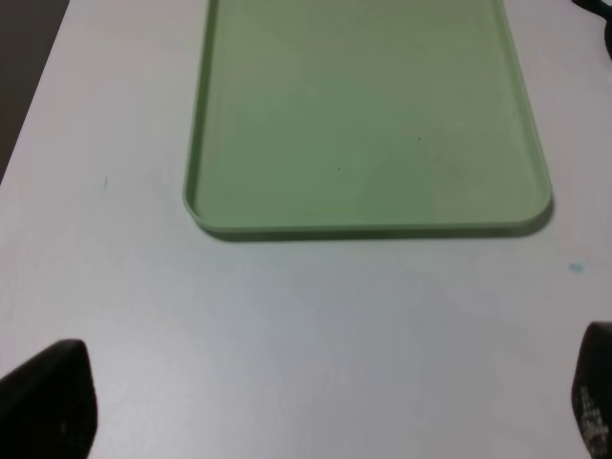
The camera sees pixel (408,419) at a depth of 0.342 m.
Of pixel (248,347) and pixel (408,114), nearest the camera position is pixel (248,347).
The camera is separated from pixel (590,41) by 0.499 m.
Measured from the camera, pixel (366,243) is 0.403 m away.
